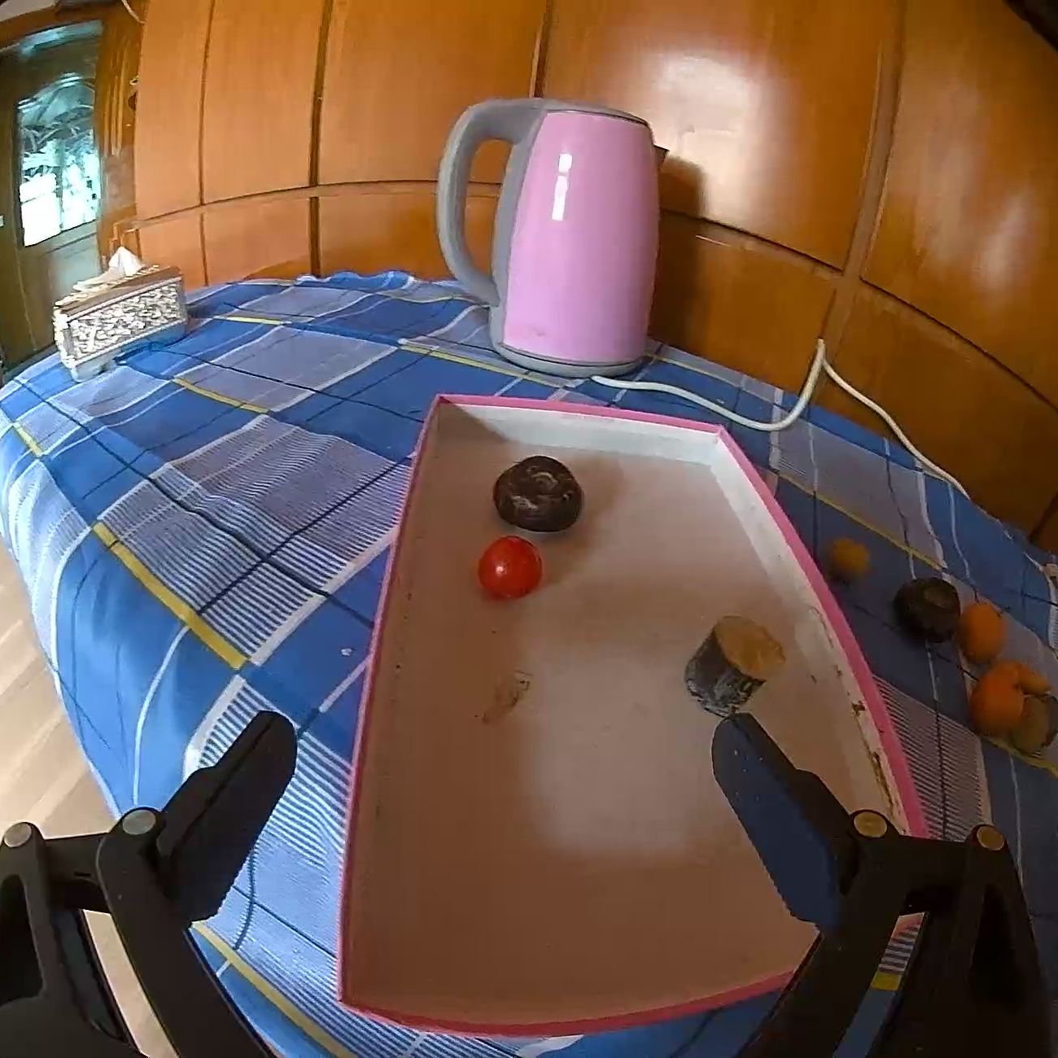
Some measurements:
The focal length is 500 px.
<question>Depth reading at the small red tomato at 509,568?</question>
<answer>~0.201 metres</answer>
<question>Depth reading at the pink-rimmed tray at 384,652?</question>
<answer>~0.165 metres</answer>
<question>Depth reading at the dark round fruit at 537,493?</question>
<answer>~0.234 metres</answer>
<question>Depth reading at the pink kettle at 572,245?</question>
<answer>~0.331 metres</answer>
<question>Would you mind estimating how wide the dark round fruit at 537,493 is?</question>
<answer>~0.044 metres</answer>
